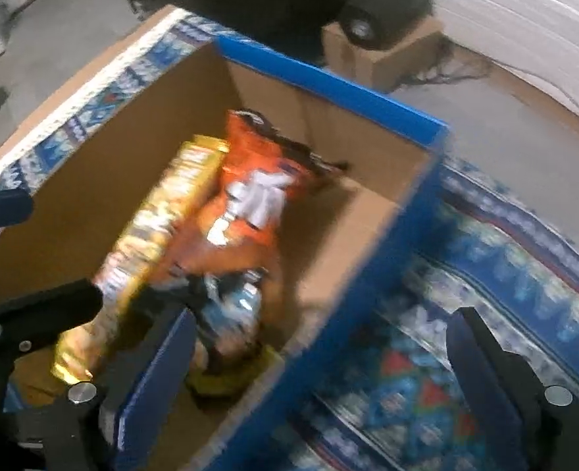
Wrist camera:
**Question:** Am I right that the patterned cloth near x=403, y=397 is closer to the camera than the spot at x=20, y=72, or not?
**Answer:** Yes

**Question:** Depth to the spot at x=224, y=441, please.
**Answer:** 16.2 cm

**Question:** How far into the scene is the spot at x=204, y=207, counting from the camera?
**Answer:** 27.9 cm

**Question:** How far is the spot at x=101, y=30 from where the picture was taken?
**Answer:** 132.1 cm

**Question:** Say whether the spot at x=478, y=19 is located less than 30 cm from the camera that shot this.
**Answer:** No

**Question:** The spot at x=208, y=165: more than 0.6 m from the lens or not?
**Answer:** No

